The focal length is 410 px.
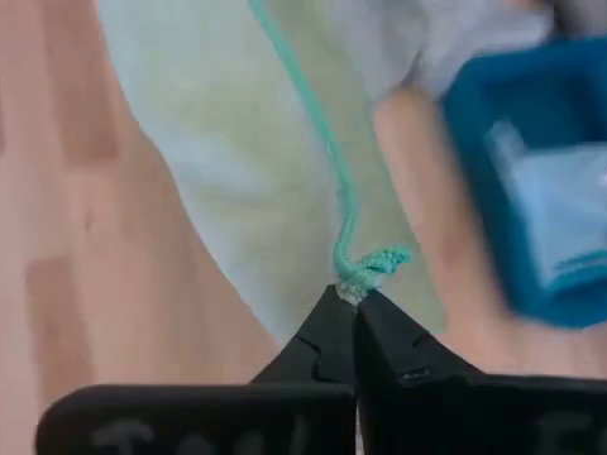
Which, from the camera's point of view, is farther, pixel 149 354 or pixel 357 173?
pixel 357 173

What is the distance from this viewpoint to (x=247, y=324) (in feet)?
1.149

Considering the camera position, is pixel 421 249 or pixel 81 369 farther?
pixel 421 249

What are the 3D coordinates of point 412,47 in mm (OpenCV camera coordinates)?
(107, -176, 401)

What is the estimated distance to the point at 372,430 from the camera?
7.7cm

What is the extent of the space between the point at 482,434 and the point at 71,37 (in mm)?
467

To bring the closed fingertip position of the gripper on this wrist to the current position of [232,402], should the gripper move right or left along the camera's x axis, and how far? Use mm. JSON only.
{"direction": "left", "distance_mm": 16}

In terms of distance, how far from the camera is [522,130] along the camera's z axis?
0.444 meters

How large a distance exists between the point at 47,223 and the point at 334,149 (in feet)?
0.863

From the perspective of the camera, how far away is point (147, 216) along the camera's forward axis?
358 millimetres

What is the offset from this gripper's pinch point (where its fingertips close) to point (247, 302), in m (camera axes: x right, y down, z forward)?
(-0.059, 0.046, 0.245)

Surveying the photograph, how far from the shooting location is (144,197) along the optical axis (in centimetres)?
36.2

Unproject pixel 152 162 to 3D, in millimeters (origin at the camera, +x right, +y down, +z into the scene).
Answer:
(-137, -59, 370)

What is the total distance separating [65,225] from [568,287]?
47.4 cm

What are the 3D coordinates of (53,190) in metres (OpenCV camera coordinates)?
(-0.215, -0.032, 0.351)

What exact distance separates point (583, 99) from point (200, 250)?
43.9cm

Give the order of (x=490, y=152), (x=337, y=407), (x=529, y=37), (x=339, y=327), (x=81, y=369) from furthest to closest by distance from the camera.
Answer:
(x=529, y=37)
(x=490, y=152)
(x=81, y=369)
(x=339, y=327)
(x=337, y=407)

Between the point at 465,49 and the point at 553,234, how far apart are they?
0.700 ft

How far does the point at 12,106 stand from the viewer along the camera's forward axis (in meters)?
0.362

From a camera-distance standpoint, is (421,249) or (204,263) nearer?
(204,263)

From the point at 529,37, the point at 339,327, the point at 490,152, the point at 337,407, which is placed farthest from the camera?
the point at 529,37

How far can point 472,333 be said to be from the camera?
382mm

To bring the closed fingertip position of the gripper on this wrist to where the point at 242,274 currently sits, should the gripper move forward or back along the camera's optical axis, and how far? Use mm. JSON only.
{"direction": "forward", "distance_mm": 250}

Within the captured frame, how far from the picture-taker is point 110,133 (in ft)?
1.217

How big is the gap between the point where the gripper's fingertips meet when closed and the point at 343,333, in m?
0.032

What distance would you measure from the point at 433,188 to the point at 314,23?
213 millimetres

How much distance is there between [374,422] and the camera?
0.245 ft
